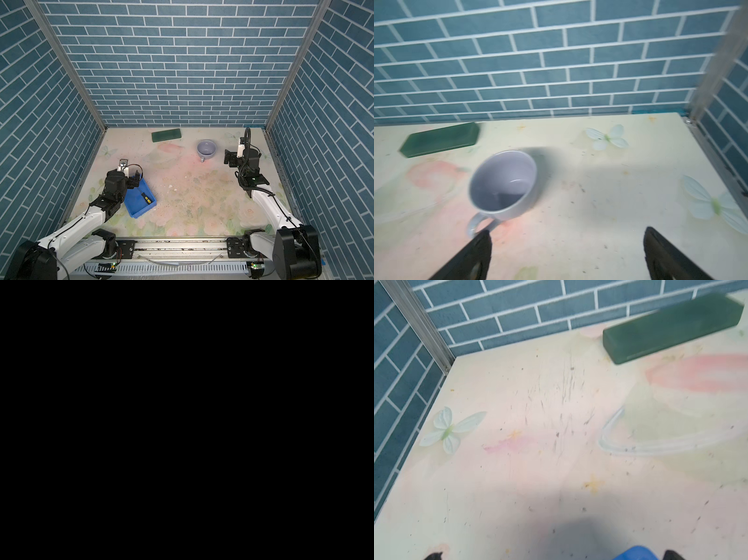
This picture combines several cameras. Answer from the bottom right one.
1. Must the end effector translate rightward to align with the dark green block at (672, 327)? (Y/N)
Y.
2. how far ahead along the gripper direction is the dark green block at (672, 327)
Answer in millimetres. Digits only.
331
